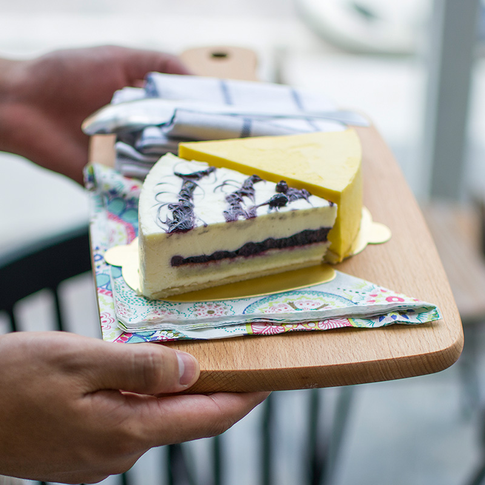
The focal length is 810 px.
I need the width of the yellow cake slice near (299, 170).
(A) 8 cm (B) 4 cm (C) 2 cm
A
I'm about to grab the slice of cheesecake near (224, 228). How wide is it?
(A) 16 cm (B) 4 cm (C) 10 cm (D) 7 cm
D
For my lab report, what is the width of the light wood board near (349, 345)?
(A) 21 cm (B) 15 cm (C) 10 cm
A
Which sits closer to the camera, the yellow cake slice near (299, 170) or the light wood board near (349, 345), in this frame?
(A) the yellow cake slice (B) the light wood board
B
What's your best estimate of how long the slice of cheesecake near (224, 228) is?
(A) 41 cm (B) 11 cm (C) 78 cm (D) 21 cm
B
